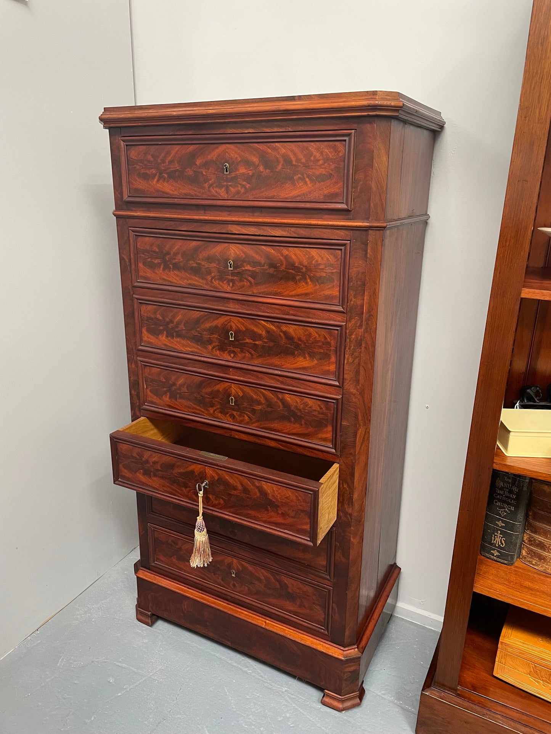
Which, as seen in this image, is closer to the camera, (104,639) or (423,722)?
(423,722)

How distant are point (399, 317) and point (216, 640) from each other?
1.14 meters

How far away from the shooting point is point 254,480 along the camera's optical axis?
134cm

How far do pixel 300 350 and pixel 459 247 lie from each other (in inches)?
22.1

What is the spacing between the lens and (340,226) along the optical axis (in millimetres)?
1188

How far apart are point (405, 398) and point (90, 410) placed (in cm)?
104

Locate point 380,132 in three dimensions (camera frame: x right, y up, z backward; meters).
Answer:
(0.21, 0.47, -1.12)

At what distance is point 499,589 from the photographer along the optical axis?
1327mm

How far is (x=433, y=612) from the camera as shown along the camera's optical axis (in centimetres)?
186

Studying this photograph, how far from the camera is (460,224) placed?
1.51m

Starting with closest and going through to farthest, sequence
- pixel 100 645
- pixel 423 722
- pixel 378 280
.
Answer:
pixel 378 280
pixel 423 722
pixel 100 645

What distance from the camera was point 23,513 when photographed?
1.72m

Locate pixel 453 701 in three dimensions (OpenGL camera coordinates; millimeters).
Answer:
(445, -835, -1404)

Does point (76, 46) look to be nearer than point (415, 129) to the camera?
No

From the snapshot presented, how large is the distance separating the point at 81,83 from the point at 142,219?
556 mm

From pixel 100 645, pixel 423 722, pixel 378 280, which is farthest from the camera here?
pixel 100 645

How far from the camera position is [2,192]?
1499 millimetres

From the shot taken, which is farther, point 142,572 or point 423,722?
point 142,572

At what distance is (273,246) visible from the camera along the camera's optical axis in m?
1.29

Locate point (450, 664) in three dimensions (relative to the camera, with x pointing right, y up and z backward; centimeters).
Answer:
(44, -74, -140)

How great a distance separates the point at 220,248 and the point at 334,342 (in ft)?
1.19

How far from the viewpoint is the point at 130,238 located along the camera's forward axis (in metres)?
1.49

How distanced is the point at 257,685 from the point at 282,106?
153cm
